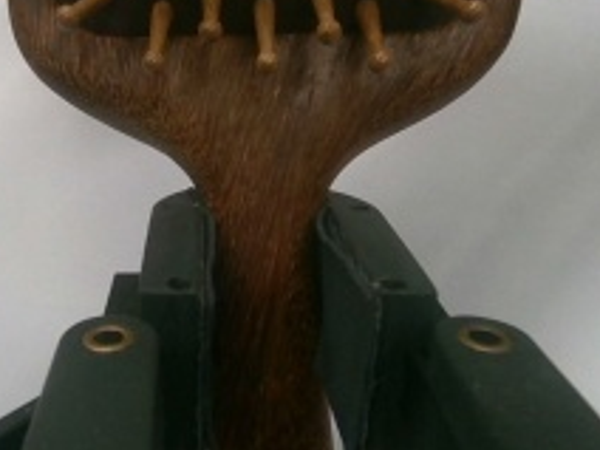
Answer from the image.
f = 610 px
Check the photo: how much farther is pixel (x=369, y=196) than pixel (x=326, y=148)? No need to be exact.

roughly 13 centimeters

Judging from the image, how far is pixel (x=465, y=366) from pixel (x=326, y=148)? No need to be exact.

roughly 3 centimeters

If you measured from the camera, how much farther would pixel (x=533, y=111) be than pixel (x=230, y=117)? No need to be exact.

roughly 16 centimeters

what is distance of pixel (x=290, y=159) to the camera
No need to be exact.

roughly 9 centimeters

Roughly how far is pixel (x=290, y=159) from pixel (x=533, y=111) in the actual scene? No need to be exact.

roughly 18 centimeters

